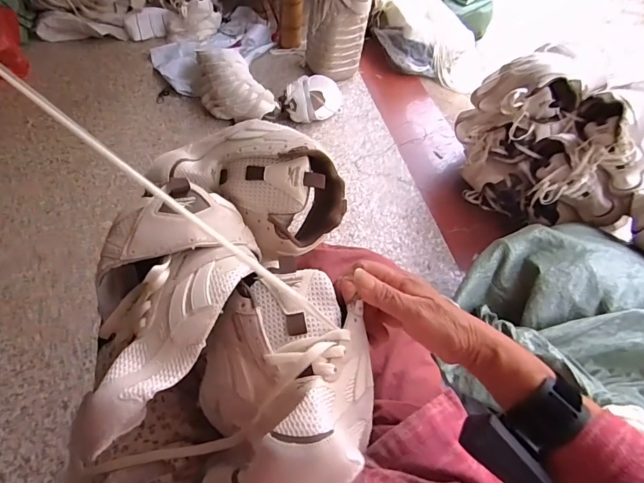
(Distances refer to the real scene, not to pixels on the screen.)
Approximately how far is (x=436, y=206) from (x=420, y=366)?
721 millimetres

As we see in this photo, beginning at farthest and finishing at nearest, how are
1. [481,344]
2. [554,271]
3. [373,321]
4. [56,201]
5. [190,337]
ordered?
[56,201], [554,271], [373,321], [481,344], [190,337]

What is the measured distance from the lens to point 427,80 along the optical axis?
1553mm

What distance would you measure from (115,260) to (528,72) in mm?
968

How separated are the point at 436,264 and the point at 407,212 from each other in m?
0.173

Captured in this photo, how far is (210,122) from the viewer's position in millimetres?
1269

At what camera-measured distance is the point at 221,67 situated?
3.981 feet

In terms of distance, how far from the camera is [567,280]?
794mm

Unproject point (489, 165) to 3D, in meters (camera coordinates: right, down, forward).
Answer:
(0.450, -0.209, 1.094)

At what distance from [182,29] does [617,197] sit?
1.550 m

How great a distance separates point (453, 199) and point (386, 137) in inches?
12.70

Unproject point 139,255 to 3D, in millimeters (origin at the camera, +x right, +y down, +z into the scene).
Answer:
(-155, 12, 326)

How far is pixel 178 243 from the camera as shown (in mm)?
328

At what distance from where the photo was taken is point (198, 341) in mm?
297

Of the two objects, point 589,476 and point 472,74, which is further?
point 472,74

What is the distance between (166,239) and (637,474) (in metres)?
0.385

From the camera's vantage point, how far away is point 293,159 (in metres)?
0.402

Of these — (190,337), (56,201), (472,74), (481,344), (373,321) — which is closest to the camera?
(190,337)

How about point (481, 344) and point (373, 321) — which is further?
point (373, 321)

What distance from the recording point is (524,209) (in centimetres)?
111.7

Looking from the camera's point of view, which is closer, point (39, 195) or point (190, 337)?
point (190, 337)

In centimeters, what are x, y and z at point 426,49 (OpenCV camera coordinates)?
(38.9, -72.6, 147.2)

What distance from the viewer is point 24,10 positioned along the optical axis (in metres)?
1.479
